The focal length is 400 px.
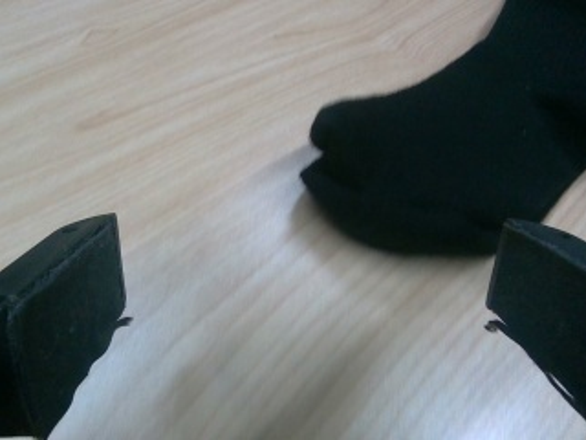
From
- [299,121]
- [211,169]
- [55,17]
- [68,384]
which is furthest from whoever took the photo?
[55,17]

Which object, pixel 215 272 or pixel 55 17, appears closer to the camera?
pixel 215 272

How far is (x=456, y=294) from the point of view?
0.15 metres

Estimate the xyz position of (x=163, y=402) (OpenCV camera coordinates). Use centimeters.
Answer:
(-4.0, 5.6, 11.9)

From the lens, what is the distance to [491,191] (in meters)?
0.17

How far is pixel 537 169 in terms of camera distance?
0.18m

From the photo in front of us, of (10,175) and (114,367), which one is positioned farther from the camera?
(10,175)

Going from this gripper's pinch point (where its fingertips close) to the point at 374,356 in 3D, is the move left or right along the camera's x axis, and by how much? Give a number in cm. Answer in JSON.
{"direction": "right", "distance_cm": 2.4}

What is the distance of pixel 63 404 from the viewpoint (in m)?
0.07

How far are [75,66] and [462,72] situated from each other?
198mm

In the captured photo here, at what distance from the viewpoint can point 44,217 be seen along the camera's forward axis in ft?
0.48

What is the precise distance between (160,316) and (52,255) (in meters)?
0.07

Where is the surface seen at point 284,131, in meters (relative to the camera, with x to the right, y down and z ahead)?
(-0.004, -0.041, 0.186)

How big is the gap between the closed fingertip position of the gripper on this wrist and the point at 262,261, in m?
0.04

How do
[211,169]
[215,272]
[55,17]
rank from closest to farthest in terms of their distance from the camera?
[215,272] < [211,169] < [55,17]

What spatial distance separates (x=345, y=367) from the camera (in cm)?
13.1

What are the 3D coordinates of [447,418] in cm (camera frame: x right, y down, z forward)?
(4.8, 6.2, 12.7)

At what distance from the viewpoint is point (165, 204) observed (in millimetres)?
157

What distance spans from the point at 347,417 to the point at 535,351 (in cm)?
6.2

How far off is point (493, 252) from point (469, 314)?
30mm

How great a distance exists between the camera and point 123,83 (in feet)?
0.63

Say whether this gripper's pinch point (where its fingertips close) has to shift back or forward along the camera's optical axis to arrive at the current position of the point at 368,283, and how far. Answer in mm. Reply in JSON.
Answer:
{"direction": "forward", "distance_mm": 35}

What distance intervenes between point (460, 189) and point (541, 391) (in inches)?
3.05

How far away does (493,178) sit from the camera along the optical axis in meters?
0.17

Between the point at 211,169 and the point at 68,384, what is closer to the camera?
the point at 68,384

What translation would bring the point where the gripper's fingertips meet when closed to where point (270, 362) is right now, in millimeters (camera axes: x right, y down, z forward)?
(-10, 39, 15)

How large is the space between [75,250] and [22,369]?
23 mm
